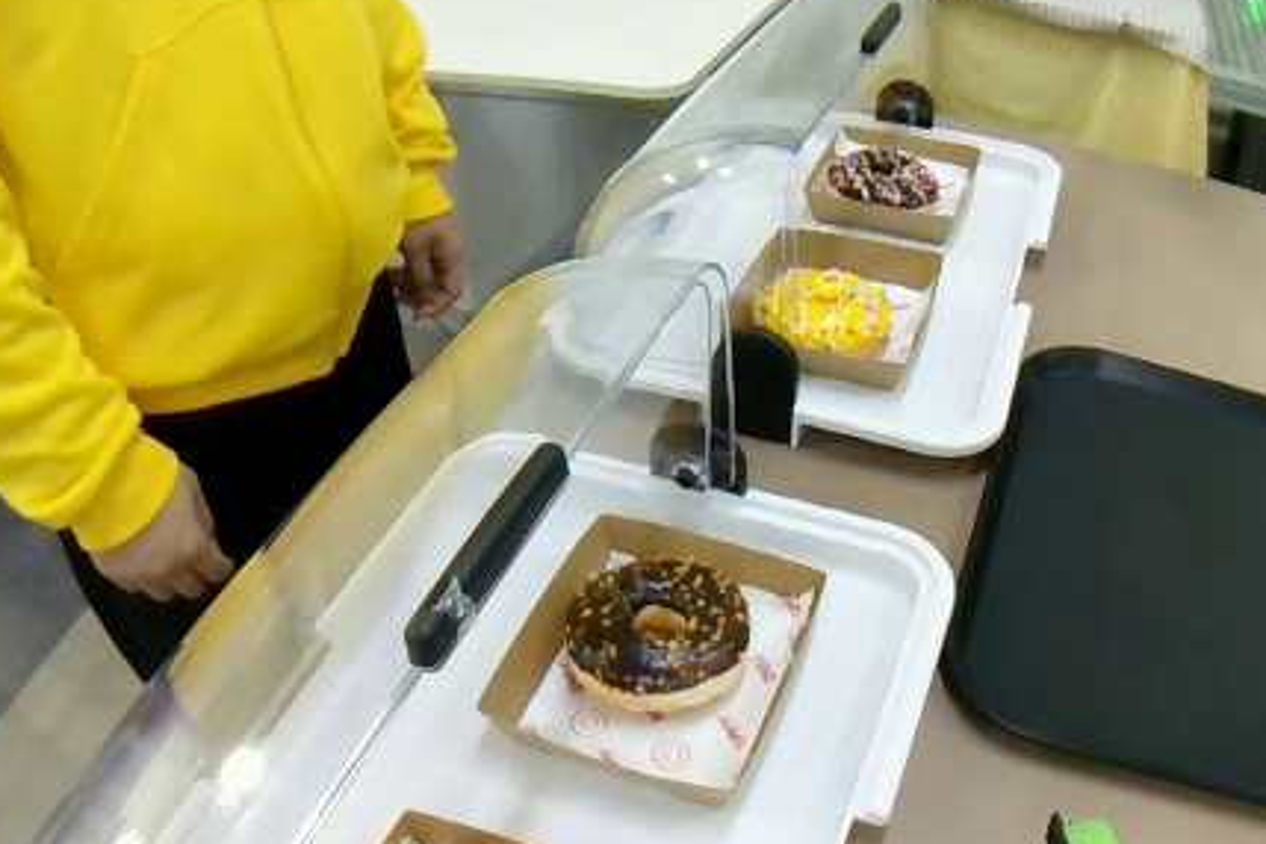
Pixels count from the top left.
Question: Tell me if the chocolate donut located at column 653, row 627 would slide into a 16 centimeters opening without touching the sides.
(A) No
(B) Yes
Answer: B

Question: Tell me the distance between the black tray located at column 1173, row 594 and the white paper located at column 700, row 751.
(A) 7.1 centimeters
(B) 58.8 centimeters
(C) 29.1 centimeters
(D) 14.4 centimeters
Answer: C

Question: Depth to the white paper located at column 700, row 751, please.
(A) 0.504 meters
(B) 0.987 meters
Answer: A

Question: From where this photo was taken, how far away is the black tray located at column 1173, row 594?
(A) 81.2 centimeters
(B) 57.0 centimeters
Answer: B

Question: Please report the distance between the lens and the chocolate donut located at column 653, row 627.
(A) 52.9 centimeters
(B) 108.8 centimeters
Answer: A

